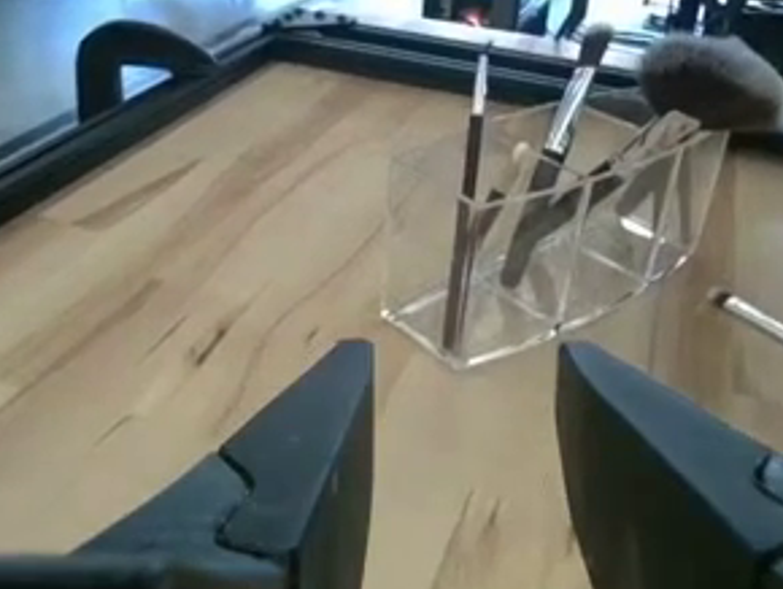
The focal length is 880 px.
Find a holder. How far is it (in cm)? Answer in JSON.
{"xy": [544, 290], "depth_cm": 40.0}
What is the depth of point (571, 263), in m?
0.398
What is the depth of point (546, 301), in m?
0.403
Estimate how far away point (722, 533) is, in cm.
6.5
